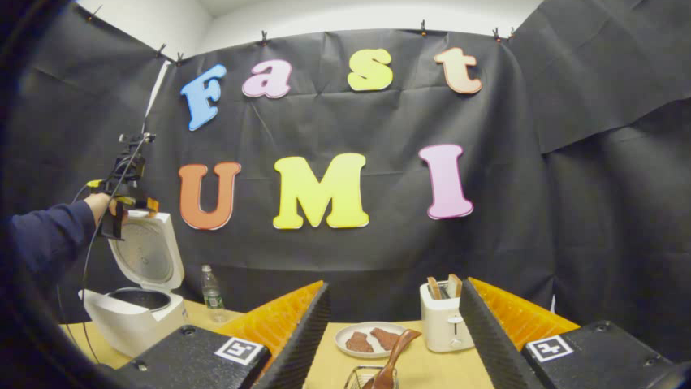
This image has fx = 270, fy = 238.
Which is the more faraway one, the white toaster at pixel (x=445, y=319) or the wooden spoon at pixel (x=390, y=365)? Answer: the white toaster
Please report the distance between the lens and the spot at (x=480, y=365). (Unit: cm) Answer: about 37.7 centimetres
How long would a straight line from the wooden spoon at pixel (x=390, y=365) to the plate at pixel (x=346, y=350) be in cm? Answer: about 24.3 centimetres
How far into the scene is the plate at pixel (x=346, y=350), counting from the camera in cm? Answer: about 53.0 centimetres
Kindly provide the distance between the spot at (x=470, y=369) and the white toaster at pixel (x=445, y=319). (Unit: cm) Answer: about 15.2 centimetres
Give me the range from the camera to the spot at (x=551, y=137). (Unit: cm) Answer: about 72.8 centimetres
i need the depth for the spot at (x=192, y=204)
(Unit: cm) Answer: about 92.8 centimetres
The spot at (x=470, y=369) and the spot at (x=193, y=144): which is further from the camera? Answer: the spot at (x=193, y=144)
